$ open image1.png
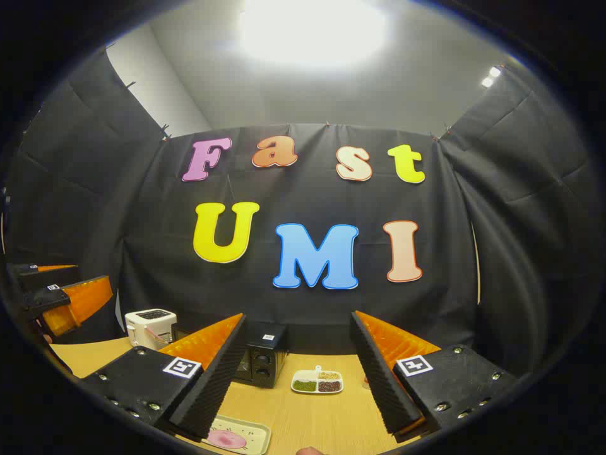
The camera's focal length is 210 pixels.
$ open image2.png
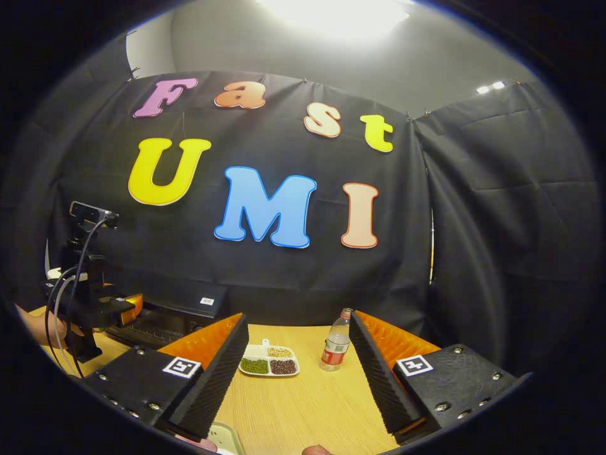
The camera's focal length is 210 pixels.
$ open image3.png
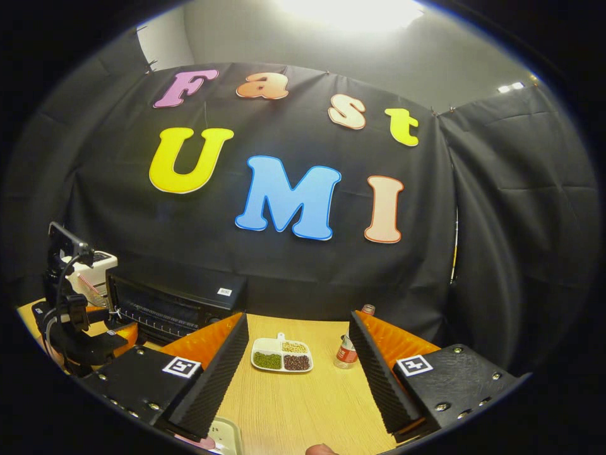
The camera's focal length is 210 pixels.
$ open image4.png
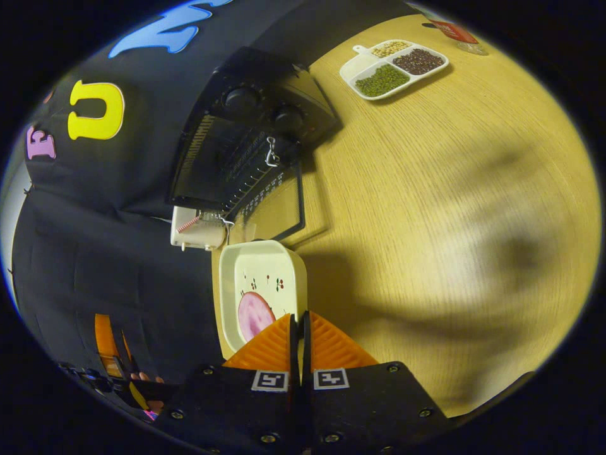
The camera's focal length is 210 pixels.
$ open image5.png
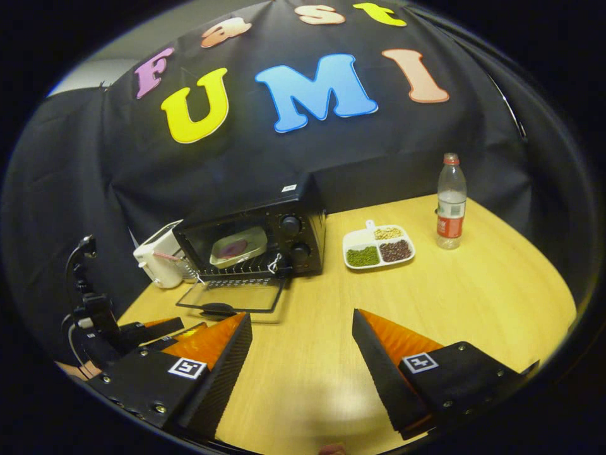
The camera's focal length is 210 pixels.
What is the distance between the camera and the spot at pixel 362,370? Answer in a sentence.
The spot at pixel 362,370 lies at roughly 19.5 cm from the camera.
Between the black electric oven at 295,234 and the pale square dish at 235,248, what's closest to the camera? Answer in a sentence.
Of the black electric oven at 295,234 and the pale square dish at 235,248, the shallower in depth is the black electric oven.
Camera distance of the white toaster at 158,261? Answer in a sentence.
In camera coordinates, the white toaster at 158,261 has a depth of 46.9 cm.
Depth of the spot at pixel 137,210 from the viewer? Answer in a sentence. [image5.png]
The image puts the spot at pixel 137,210 at a depth of 72.0 cm.
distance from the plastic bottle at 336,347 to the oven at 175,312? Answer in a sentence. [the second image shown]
The real-world distance between the plastic bottle at 336,347 and the oven at 175,312 is approximately 36.1 cm.
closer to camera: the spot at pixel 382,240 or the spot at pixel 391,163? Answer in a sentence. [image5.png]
Checking the spot at pixel 382,240 against the spot at pixel 391,163, the one with less depth is the spot at pixel 382,240.
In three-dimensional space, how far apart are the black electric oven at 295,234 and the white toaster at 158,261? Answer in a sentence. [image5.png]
The 3D distance between the black electric oven at 295,234 and the white toaster at 158,261 comes to 42.8 cm.
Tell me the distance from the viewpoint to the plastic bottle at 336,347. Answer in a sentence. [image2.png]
From the lens, the plastic bottle at 336,347 is about 37.9 cm away.
